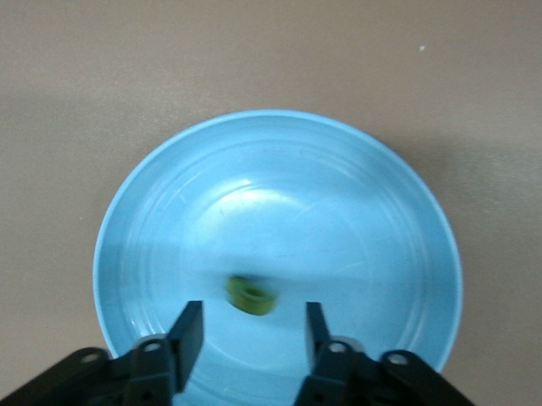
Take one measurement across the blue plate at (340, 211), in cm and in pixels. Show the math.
True size: about 19.2 cm
Edges: (94, 298), (446, 216)
Size in pixels = sqrt((446 - 94)^2 + (298 - 216)^2) = 361 px
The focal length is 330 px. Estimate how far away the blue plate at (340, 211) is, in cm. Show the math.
Depth = focal length * true size / size in pixels = 330 * 19.2 / 361 = 17.6 cm
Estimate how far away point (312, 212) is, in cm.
19.1
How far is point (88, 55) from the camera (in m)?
0.188
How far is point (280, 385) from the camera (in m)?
0.208
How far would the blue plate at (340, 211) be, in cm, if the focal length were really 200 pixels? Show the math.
Depth = focal length * true size / size in pixels = 200 * 19.2 / 361 = 10.6 cm
